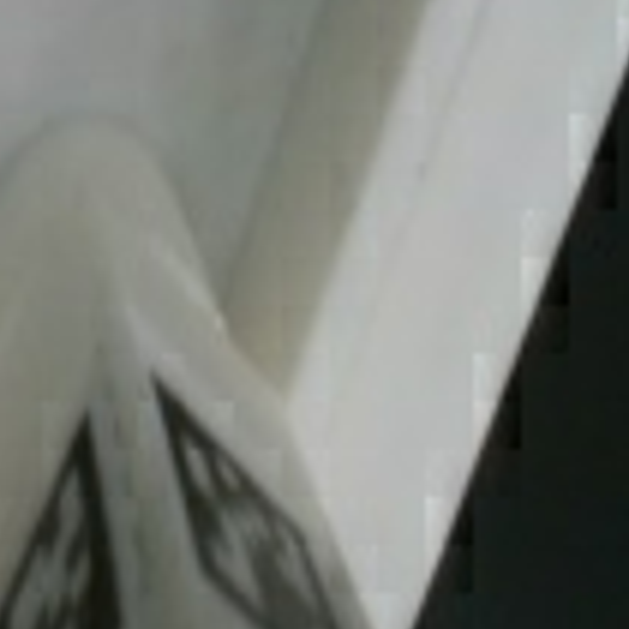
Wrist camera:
What's farther from the viewpoint: the point at [452, 290] or the point at [230, 446]?
=> the point at [452, 290]
Estimate, in the real 3D scene, the distance from the point at [578, 170] to the point at [38, 440].
=> 7.2 cm
Is the point at [38, 440] farther from the camera than the point at [392, 584], or is it the other way around?
=> the point at [392, 584]
how far apart the point at [392, 584] and the point at [20, 524]
=> 5.7 cm
Find the distance between the point at [20, 308] and the camera.
=> 11.1 cm
Given the point at [20, 524] and the point at [578, 170], return the one farther from the camera.
=> the point at [578, 170]
